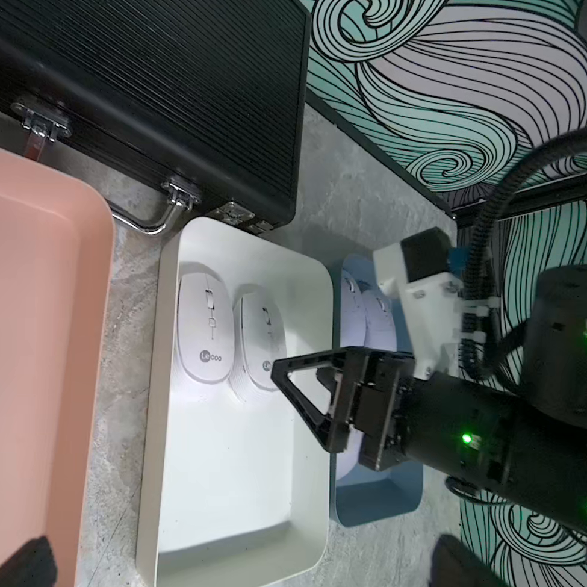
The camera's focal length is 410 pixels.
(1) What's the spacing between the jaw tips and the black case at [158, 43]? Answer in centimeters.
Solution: 29.1
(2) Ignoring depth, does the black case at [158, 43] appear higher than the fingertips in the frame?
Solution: yes
